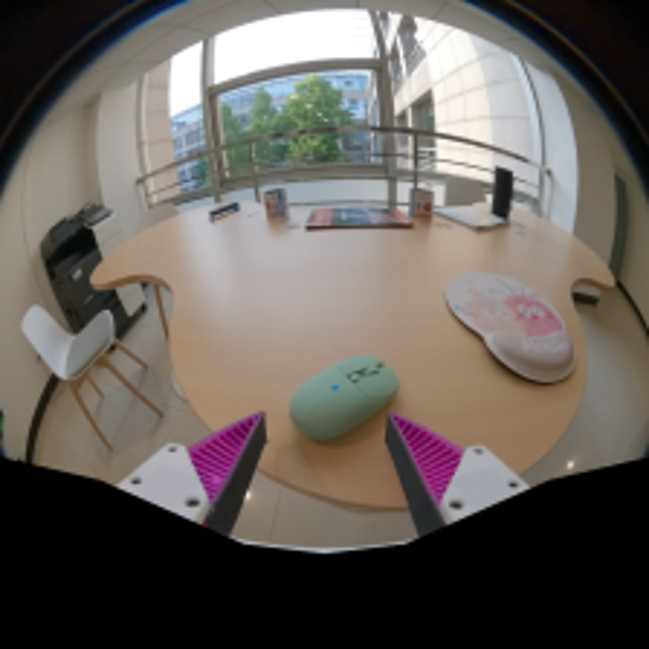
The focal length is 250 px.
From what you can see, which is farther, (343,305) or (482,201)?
(482,201)

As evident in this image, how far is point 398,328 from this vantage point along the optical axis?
0.298 metres

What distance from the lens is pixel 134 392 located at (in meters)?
0.948

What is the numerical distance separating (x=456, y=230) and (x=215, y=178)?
7.135 ft

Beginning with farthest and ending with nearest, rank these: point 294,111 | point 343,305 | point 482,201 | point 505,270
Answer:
point 294,111, point 482,201, point 505,270, point 343,305

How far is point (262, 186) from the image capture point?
1950 millimetres

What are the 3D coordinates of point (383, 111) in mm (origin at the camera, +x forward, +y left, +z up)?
(1412, -464, 1671)

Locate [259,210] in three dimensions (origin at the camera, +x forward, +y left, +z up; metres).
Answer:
(0.851, 0.243, 0.420)

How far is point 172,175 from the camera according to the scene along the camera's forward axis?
1.951 metres

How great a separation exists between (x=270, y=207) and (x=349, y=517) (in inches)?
42.20

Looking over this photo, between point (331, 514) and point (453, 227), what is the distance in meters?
1.004

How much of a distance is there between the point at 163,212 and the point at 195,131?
118.3 cm

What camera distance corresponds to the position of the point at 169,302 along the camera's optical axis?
1874 millimetres

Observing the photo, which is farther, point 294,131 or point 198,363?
point 294,131

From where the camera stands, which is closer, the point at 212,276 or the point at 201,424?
the point at 212,276

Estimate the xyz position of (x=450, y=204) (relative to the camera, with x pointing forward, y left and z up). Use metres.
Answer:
(1.341, -0.799, 0.760)

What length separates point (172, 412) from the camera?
1.079 m

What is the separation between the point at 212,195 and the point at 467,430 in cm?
257.4

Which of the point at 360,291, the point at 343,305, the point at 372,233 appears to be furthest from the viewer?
the point at 372,233

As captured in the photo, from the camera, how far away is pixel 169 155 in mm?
1865

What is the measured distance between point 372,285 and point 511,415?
26.9cm

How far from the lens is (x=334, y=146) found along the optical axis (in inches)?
66.55

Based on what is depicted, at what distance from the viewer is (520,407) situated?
189 millimetres
